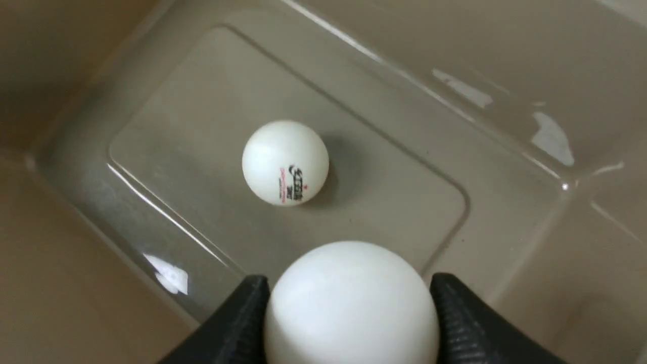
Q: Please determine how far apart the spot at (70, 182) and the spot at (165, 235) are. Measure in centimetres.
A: The distance of the spot at (70, 182) from the spot at (165, 235) is about 6 centimetres.
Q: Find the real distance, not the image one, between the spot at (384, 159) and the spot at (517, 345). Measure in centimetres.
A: The vector from the spot at (384, 159) to the spot at (517, 345) has a length of 15 centimetres.
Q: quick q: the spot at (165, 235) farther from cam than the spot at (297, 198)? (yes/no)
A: yes
